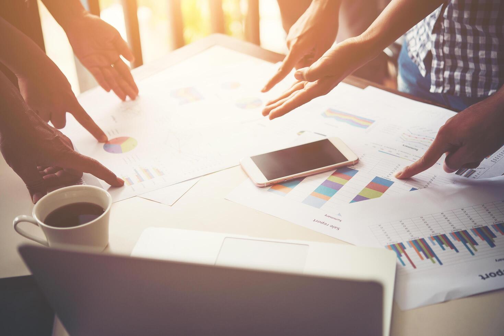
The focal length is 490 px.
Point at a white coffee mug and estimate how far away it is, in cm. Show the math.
Pixel: (72, 234)
Opposite edges: (12, 224), (108, 216)
Span in the image = √((108 - 12)² + (224 - 216)²) = 96 px
Real span ≈ 9.9 cm
Distance from the camera = focal length × real span / span in the image = 490 × 9.9 / 96 = 50.5 cm
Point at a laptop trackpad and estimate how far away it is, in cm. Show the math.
Pixel: (262, 255)
Opposite edges: (219, 252), (306, 258)
Span in the image = √((306 - 219)² + (258 - 252)²) = 87 px
Real span ≈ 8.9 cm
Distance from the camera = focal length × real span / span in the image = 490 × 8.9 / 87 = 50.1 cm
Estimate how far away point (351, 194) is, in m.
0.589
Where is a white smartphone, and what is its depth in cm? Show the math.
Pixel: (298, 162)
Opposite edges: (245, 171), (352, 151)
Span in the image = √((352 - 245)² + (171 - 151)²) = 109 px
Real span ≈ 14.1 cm
Distance from the camera = focal length × real span / span in the image = 490 × 14.1 / 109 = 63.4 cm
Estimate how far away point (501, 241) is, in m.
0.515
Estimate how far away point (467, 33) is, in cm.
76.5
